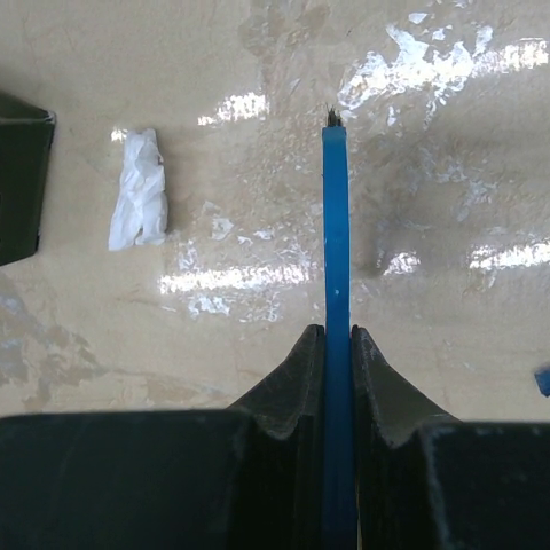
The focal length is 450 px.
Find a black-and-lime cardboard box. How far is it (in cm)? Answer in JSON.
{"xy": [9, 132], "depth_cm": 24.2}
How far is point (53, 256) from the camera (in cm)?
30.5
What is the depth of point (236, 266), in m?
0.279
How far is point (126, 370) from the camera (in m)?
0.326
